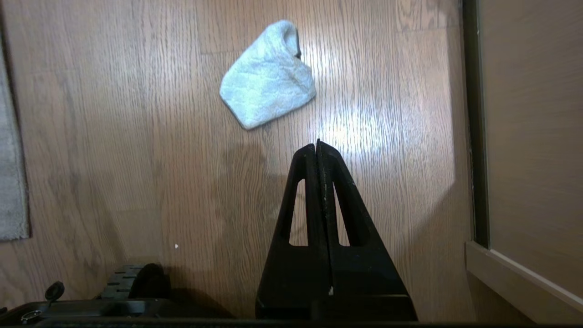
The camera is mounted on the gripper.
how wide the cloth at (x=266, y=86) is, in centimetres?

16.4 cm

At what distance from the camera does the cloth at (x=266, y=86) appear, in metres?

0.532 m

